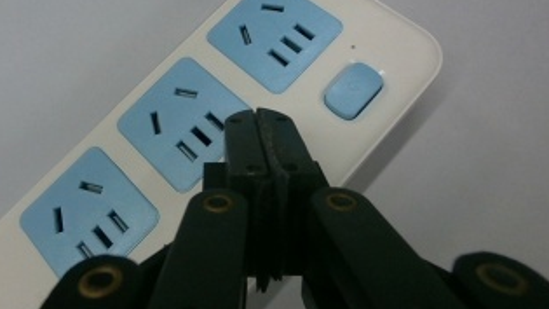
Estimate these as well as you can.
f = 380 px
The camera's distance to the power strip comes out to 126 mm.
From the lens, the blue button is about 118 mm away.
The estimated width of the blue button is 12 mm.
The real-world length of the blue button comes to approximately 19 mm.
